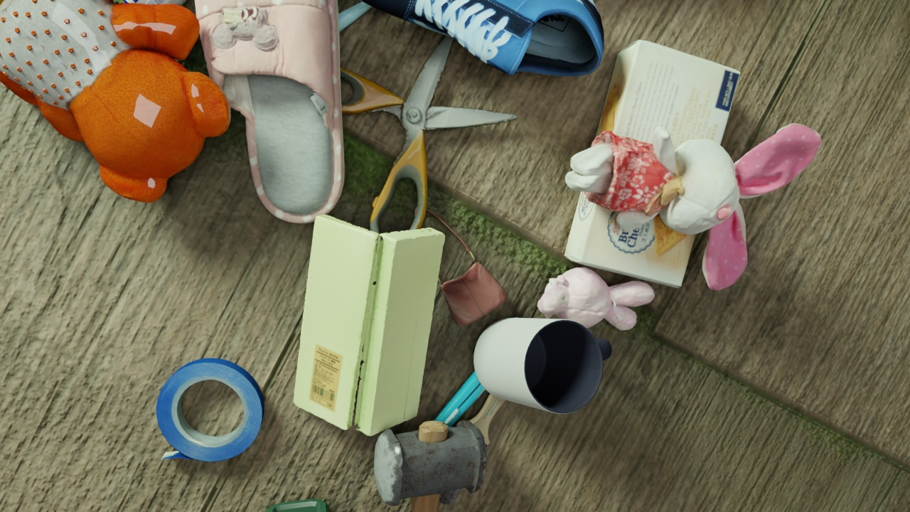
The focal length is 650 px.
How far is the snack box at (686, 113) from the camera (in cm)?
61.4
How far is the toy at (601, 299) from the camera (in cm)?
62.5
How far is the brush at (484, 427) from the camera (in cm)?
64.0
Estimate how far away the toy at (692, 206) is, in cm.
54.7
